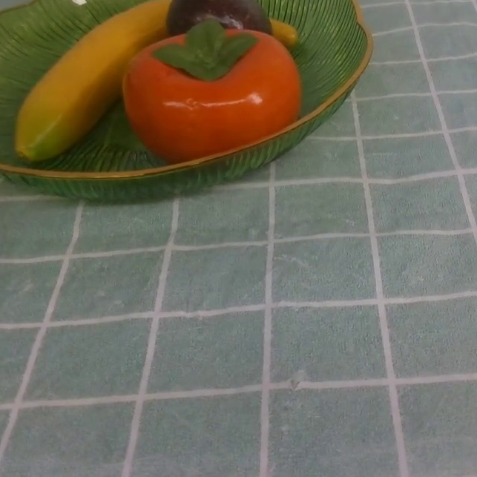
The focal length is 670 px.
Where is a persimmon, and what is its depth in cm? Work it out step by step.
Pixel: (213, 79)
Opposite edges: (130, 125), (290, 54)
Apparent size = √((290 − 130)² + (125 − 54)²) = 175 px
True size ≈ 8.6 cm
Depth = focal length × true size ÷ apparent size = 670 × 8.6 ÷ 175 = 32.9 cm
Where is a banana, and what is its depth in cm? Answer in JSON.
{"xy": [75, 93], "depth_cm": 36.8}
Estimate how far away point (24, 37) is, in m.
0.436
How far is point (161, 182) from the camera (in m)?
0.317
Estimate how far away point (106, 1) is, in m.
0.460
